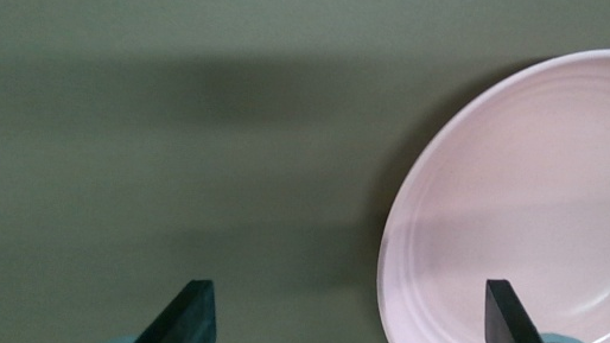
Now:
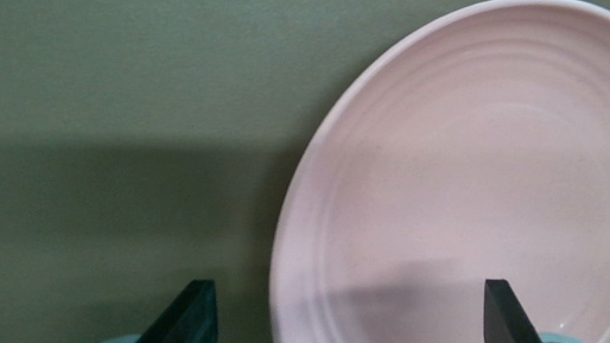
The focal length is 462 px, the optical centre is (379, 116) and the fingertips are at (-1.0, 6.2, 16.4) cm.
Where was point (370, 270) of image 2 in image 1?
[449, 233]
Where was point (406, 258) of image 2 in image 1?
[473, 231]
